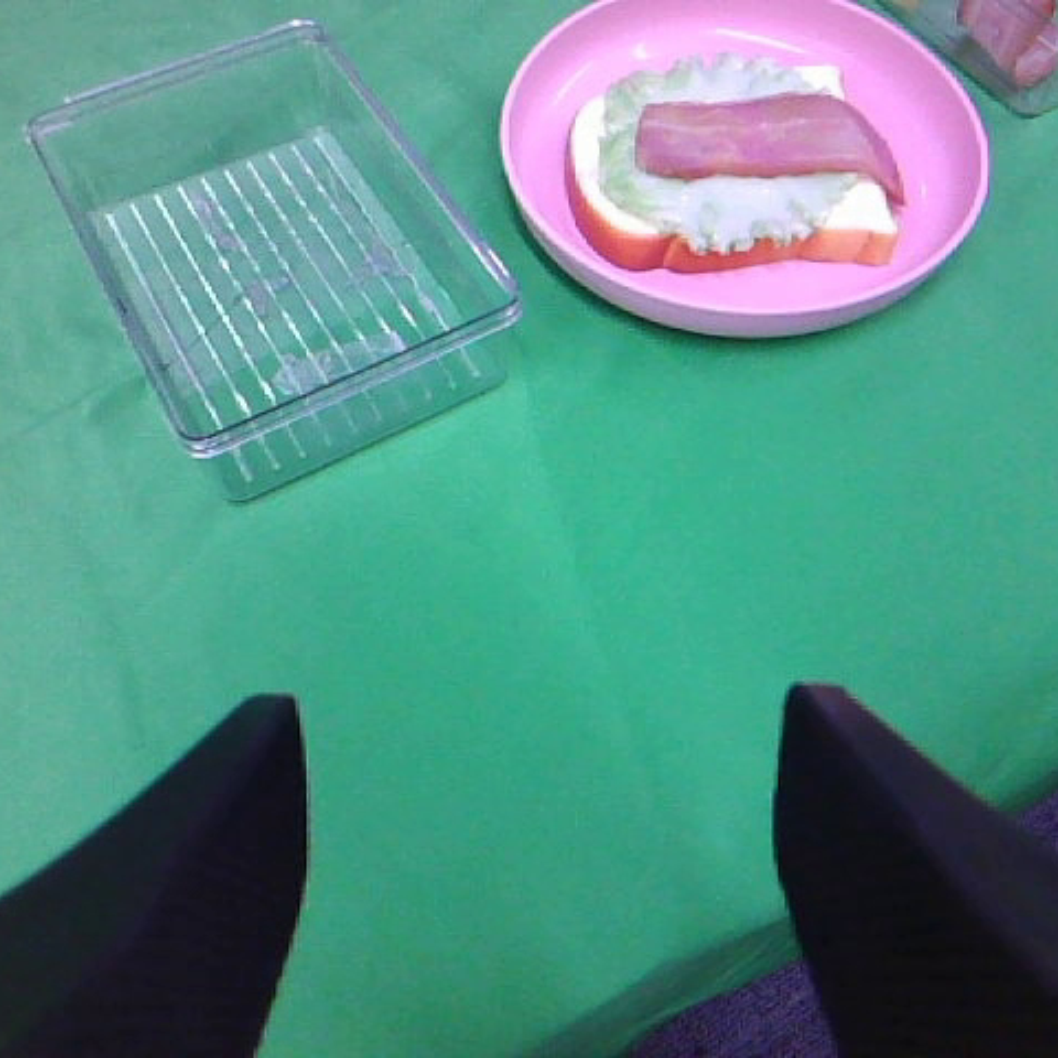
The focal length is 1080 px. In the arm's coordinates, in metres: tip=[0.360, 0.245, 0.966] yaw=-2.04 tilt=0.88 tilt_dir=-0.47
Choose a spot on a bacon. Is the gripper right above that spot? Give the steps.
Bacon: at (787, 133)
Where the gripper would land: (516, 980)
Error right in the image ≈ 0.113 m
Error up in the image ≈ 0.330 m
Image right, in the arm's axes = (cos(yaw), sin(yaw)) = (cos(-2.04), sin(-2.04)) = (-0.452, -0.892)
Image up, in the arm's axes = (-sin(yaw), cos(yaw)) = (0.892, -0.452)
Move = error right × image right + error up × image up = 0.113 × (-0.452, -0.892) + 0.330 × (0.892, -0.452) = (0.243, -0.250) m
New position = tip + move = (0.360, 0.245) + (0.243, -0.250) = (0.603, -0.005) m
Distance to move = √(0.243² + (-0.250)²) = 0.349 m
Lined up (within 0.02 m)? 0.349 ≥ 0.02, so no
